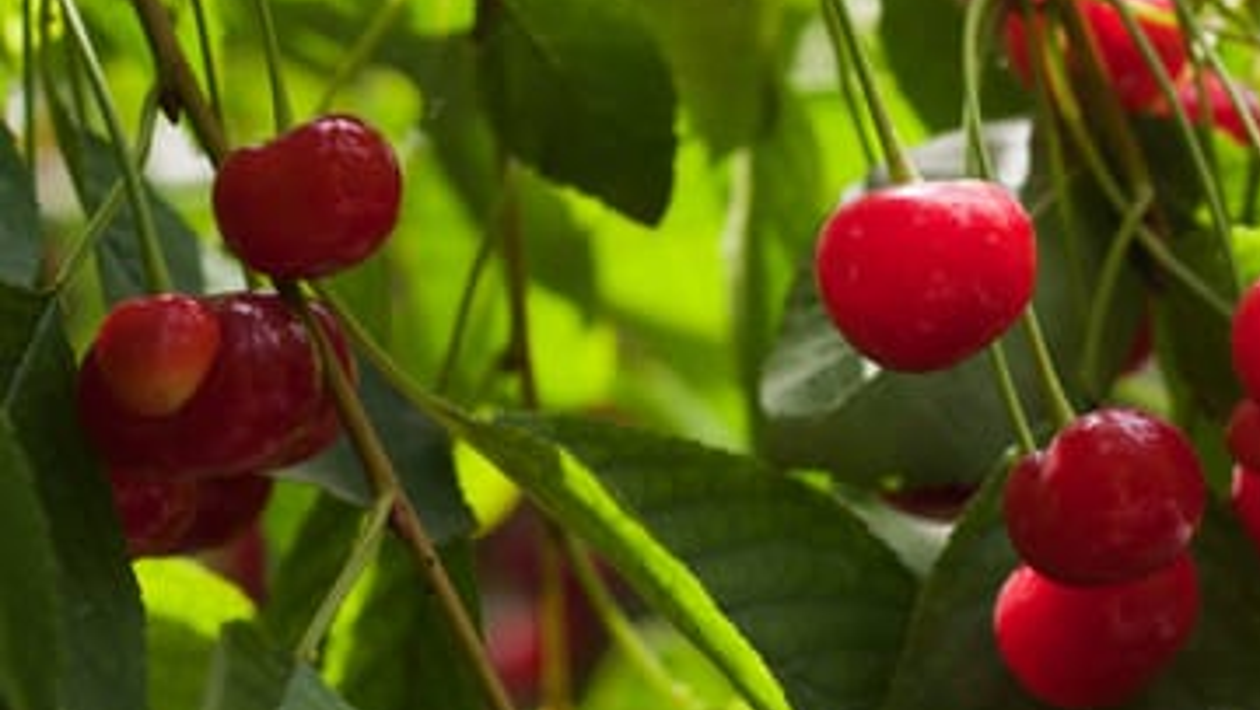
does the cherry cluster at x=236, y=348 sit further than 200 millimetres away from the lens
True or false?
True.

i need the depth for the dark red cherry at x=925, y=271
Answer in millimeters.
428

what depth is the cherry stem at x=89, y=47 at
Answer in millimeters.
430

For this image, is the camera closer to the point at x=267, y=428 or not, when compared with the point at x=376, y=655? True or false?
True.

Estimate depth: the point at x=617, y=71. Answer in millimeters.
514

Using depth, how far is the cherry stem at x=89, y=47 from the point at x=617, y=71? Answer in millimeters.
94

